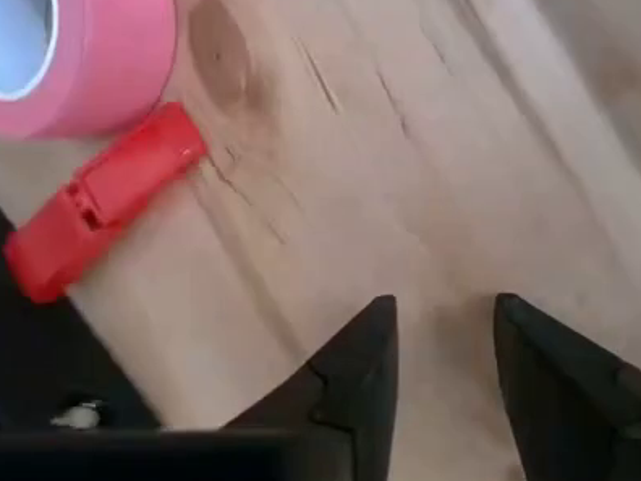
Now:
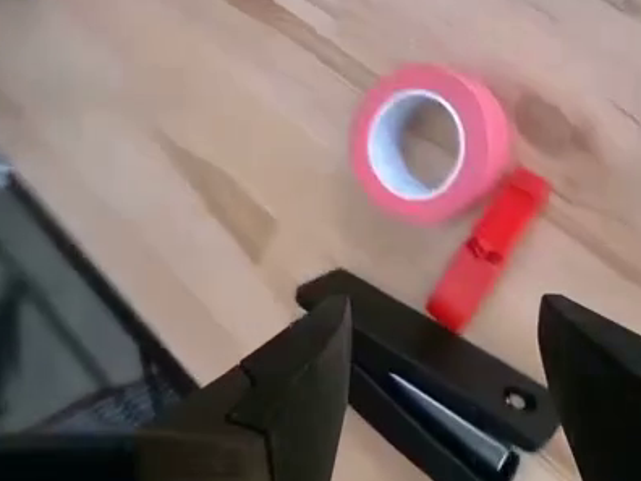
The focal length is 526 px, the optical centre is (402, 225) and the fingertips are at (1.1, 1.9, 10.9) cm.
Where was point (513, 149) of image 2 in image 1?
[176, 75]
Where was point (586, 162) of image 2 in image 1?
[254, 131]
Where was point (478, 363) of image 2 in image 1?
[45, 349]
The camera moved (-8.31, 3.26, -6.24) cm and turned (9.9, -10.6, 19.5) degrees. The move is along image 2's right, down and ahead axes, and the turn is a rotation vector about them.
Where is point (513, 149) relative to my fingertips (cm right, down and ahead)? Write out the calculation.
In image 1: (176, 75)
Lens distortion: small
With the camera's turn undone = (176, 75) rotated by (-9.9, 10.6, -19.5) degrees = (267, 235)
Shift in x = 267 − 513 = -246 px
Pixels from centre = 267 − 402 = -135 px
Depth = (focal length × move right − pixels from centre × move ahead) ÷ shift = (526 × (-8.31) − (-135) × (-6.24)) ÷ (-246) = (-4371.06 − 842.4) ÷ (-246) = -5213.46 ÷ (-246) = 21.2 cm
Right of the camera = (x − centre x) × depth ÷ focal length = (513 − 402) × 21.2 ÷ 526 = 4.5 cm
Down from the camera = (y − centre y) × depth ÷ focal length = (149 − 225) × 21.2 ÷ 526 = -3.1 cm
Offset = (right, down, depth) − fingertips = (4.5, -3.1, 21.2) − (1.1, 1.9, 10.9) = (3.4, -5.0, 10.3) cm
Is that point where the fingertips would close? no
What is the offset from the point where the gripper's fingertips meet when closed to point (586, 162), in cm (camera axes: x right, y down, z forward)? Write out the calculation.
In image 1: (254, 131)
Lens distortion: small
With the camera's turn undone = (254, 131) rotated by (-9.9, 10.6, -19.5) degrees = (348, 259)
Shift in x = 348 − 586 = -238 px
Pixels from centre = 348 − 402 = -54 px
Depth = (focal length × move right − pixels from centre × move ahead) ÷ shift = (526 × (-8.31) − (-54) × (-6.24)) ÷ (-238) = (-4371.06 − 336.96) ÷ (-238) = -4708.02 ÷ (-238) = 19.8 cm
Right of the camera = (x − centre x) × depth ÷ focal length = (586 − 402) × 19.8 ÷ 526 = 6.9 cm
Down from the camera = (y − centre y) × depth ÷ focal length = (162 − 225) × 19.8 ÷ 526 = -2.4 cm
Offset = (right, down, depth) − fingertips = (6.9, -2.4, 19.8) − (1.1, 1.9, 10.9) = (5.8, -4.3, 8.9) cm
Is that point where the fingertips would close? no
